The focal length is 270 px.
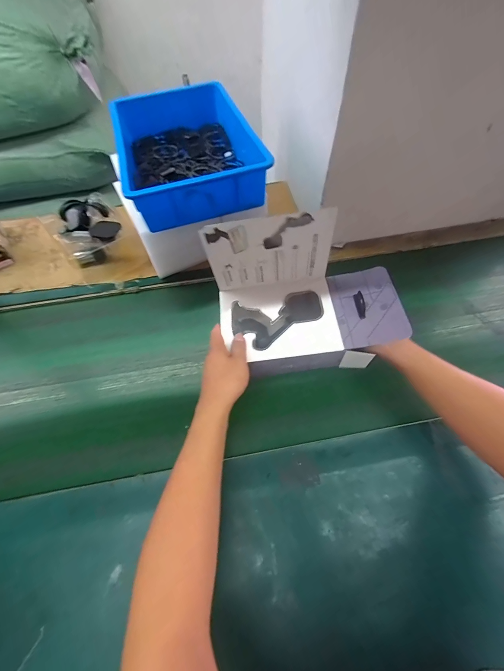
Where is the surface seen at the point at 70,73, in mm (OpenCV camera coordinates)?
(-706, -1019, 1066)

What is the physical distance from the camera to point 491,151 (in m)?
0.964

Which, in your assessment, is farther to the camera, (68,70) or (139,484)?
(68,70)

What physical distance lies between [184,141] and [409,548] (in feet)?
2.986

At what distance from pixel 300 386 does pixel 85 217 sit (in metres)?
0.636

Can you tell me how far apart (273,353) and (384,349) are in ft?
0.555

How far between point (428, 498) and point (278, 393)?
272 mm

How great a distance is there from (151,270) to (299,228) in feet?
1.349

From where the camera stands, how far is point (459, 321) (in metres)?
0.577

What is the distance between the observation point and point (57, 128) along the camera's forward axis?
117.7 centimetres

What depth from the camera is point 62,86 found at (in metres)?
1.070

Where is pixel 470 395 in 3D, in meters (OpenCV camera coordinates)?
(0.285, 0.078, 0.357)

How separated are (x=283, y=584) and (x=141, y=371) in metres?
0.405

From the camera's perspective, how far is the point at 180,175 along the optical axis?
0.601 meters

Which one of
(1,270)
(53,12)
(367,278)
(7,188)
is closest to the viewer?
(367,278)

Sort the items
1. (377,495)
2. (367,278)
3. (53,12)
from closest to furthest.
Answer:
1. (377,495)
2. (367,278)
3. (53,12)

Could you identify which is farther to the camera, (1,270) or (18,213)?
(18,213)

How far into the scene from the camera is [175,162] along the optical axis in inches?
24.61

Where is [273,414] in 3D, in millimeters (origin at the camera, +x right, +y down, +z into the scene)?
(37, 138, 480)

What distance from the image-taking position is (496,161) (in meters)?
0.966

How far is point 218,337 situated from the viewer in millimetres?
463

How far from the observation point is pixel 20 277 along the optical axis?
0.672 m

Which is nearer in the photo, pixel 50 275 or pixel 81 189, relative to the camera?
pixel 50 275
